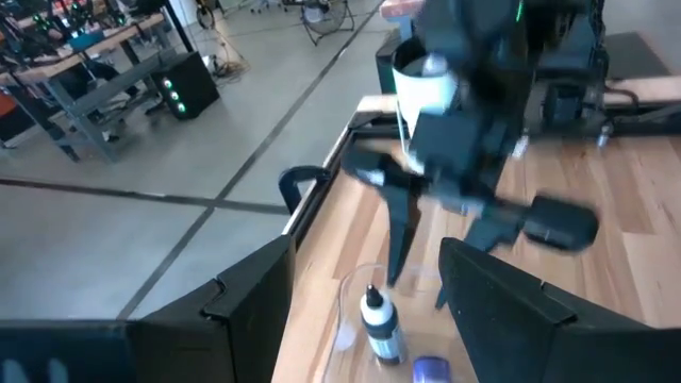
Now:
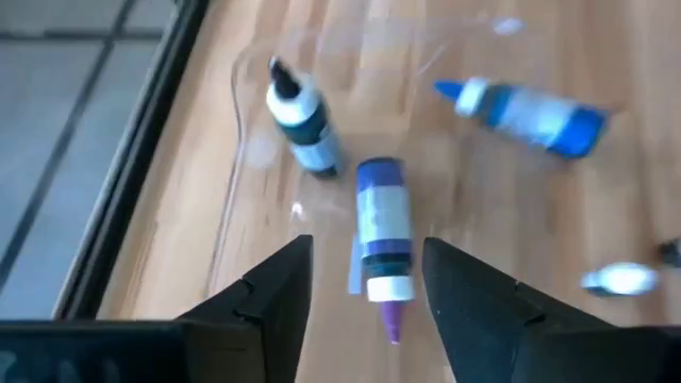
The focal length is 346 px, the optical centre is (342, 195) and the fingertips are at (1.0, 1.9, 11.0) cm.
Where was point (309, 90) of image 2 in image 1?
[388, 304]
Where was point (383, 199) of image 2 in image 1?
out of view
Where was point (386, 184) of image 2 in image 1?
[436, 377]
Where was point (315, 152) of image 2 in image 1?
[386, 345]
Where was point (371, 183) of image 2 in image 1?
[424, 375]
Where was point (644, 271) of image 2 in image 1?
out of view
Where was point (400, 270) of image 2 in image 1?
out of view
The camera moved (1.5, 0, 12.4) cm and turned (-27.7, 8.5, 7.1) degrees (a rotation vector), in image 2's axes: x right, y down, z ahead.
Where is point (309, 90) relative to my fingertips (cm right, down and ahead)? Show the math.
Match in image 1: (388, 304)
Lens distortion: small
Corrected for the turn = (388, 304) rotated by (27.7, -8.5, -7.1) degrees = (337, 129)
Shift in y = 129 − 90 = 39 px
Pixels from centre = 129 − 195 = -66 px
Depth = (focal length × move down − pixels from centre × move ahead) / shift = (346 × 0 − (-66) × 12.4) / 39 = (0 − (-818.4)) / 39 = 818.4 / 39 = 21.0 cm
Right of the camera = (x − centre x) × depth / focal length = (309 − 342) × 21.0 / 346 = -2.0 cm
Down from the camera = (y − centre y) × depth / focal length = (90 − 195) × 21.0 / 346 = -6.4 cm
From the fingertips = (right, down, depth) − fingertips = (-2.0, -6.4, 21.0) − (1.0, 1.9, 11.0) = (-3.0, -8.3, 10.0) cm
Between the fingers? no
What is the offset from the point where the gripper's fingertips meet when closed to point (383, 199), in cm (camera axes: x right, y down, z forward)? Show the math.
Match in image 1: out of view, so can't triangulate
Depth ≈ 21.5 cm
Right of the camera = (x − centre x) × depth / focal length = (383 − 342) × 21.5 / 346 = 2.5 cm
Down from the camera = (y − centre y) × depth / focal length = (199 − 195) × 21.5 / 346 = 0.2 cm
From the fingertips = (right, down, depth) − fingertips = (2.5, 0.2, 21.5) − (1.0, 1.9, 11.0) = (1.5, -1.7, 10.5) cm
Between the fingers? no
